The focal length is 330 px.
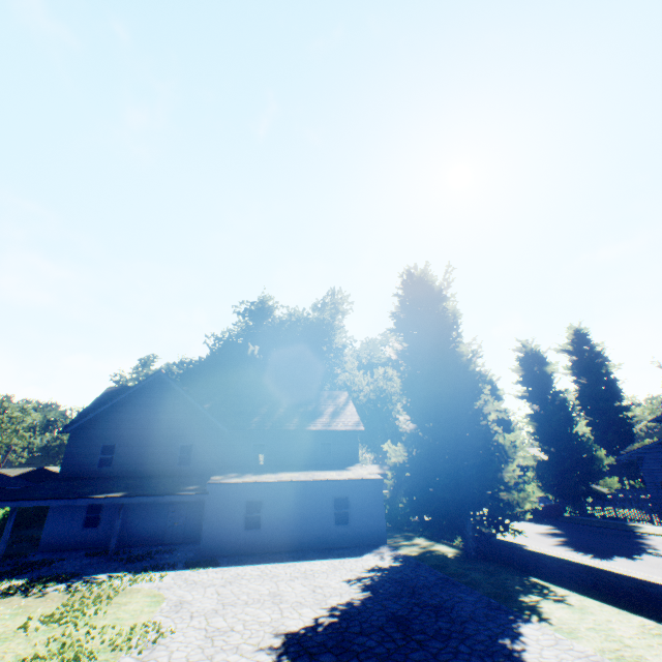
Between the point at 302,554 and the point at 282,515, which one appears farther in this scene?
the point at 282,515

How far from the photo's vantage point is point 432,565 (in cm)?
1416

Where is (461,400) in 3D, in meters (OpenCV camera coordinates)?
(6.96, 3.71, 17.61)

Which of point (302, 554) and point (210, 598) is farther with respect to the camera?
point (302, 554)

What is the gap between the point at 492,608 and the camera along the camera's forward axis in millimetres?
9445

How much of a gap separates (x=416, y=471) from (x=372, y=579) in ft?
17.4

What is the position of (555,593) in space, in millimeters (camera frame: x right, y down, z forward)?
(7147, 8330, 10516)

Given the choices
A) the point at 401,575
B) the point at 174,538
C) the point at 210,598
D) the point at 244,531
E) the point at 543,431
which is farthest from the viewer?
the point at 543,431

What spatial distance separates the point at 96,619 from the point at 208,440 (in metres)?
14.6

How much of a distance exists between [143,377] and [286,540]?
57.6 meters

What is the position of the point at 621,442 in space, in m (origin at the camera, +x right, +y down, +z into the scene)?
(40.35, 15.46, 46.03)

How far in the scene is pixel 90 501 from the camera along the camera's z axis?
1716cm

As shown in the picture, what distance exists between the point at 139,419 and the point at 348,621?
67.3 ft

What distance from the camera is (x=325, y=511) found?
749 inches

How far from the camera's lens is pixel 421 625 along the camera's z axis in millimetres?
8539

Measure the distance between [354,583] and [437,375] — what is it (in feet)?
32.5

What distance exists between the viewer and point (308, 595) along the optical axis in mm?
10953

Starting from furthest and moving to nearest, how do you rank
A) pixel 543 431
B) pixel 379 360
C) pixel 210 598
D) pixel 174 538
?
pixel 379 360 > pixel 543 431 > pixel 174 538 > pixel 210 598

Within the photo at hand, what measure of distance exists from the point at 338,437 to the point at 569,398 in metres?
21.5

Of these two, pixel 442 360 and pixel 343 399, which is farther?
pixel 343 399

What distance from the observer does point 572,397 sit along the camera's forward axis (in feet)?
100

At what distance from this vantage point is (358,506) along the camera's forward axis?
19.5 m

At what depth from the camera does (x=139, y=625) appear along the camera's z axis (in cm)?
894
